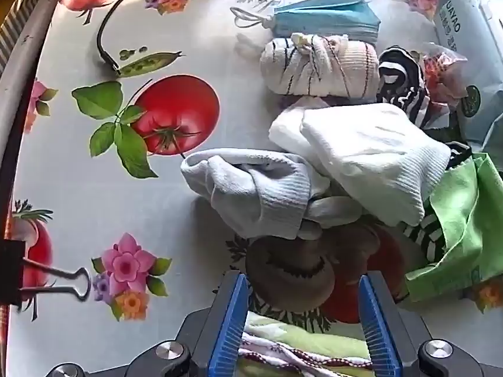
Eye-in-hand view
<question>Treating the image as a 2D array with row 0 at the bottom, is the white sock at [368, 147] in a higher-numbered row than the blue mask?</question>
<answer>No.</answer>
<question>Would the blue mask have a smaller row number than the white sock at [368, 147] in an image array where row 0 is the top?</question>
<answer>Yes.</answer>
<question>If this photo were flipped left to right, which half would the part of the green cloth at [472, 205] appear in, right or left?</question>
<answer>Left.</answer>
